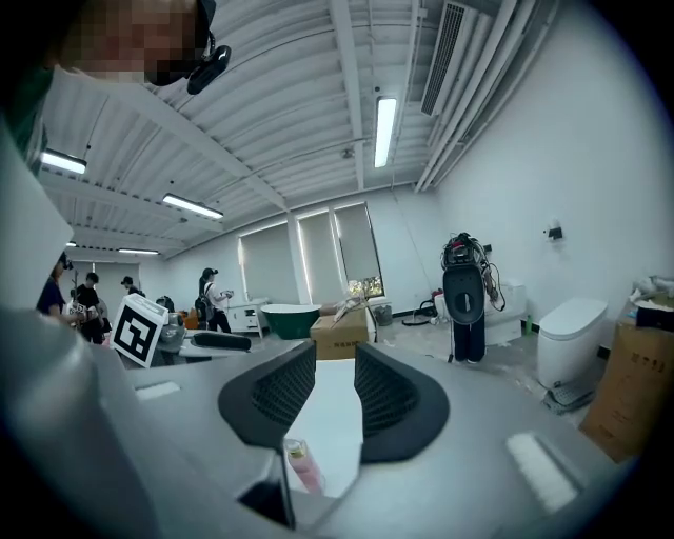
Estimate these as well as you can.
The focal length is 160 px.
I'd like the distance from the camera to point (364, 214).
3.38 metres.

I'd like the distance from the camera to point (285, 280).
3.56 metres.

I'd like the distance from the camera to point (443, 152).
1.80 metres.

I'd like the distance from the camera to point (245, 143).
1.63 metres.

I'd like the distance from the camera to point (372, 324).
1.82 metres.

